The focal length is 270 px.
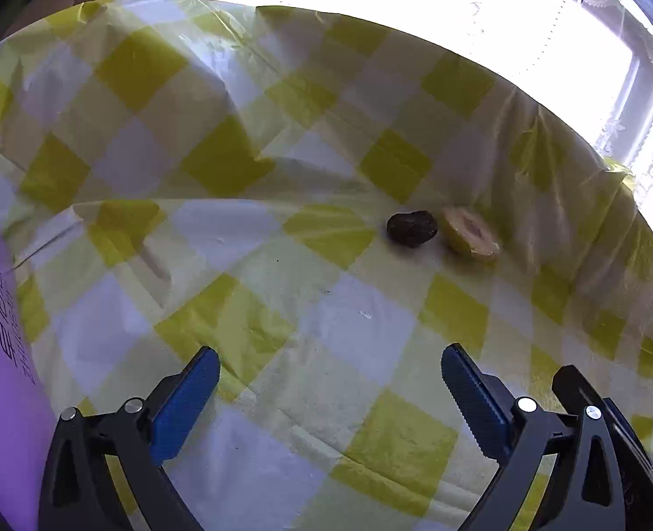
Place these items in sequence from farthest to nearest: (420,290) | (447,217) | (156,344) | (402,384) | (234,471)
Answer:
(447,217) > (420,290) > (402,384) > (156,344) > (234,471)

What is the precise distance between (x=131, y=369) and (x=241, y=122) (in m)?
0.182

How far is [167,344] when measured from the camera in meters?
0.117

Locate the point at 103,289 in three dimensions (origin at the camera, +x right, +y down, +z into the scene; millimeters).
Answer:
(-136, 13, 122)

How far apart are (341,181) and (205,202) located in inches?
4.79

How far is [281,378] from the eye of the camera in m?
0.124

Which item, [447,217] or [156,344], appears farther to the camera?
[447,217]

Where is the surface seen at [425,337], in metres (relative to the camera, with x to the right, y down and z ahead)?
(0.064, 0.047, 0.162)

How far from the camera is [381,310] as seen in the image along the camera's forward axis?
16.9 cm

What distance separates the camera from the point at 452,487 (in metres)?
0.097

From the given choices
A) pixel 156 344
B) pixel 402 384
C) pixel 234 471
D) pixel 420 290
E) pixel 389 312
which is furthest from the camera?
pixel 420 290

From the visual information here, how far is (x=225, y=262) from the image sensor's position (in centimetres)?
16.0

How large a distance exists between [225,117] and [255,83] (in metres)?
0.058

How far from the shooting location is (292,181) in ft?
0.707

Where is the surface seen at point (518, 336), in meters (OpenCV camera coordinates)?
(0.165, 0.060, 0.185)

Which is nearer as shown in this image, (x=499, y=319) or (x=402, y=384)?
(x=402, y=384)

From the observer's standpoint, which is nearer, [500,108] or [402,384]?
[402,384]

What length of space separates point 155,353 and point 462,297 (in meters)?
0.215

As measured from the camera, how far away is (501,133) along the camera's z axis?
194 millimetres

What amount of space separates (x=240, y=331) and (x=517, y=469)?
0.436 ft

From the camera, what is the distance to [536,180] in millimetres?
195

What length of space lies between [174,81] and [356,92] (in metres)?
0.172

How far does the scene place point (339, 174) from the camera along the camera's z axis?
0.780ft
